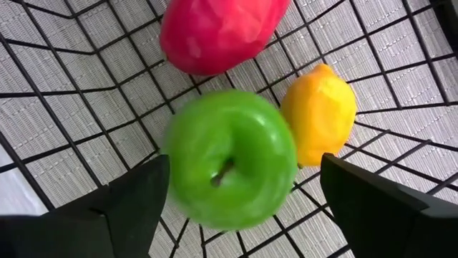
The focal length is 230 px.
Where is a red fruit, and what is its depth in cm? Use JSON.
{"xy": [217, 32], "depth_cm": 13.1}
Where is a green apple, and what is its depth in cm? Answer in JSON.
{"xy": [229, 159], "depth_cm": 12.2}
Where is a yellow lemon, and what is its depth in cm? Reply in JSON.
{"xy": [320, 122], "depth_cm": 15.5}
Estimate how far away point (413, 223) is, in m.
0.06
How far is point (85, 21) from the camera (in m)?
0.17
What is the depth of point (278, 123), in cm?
12.6
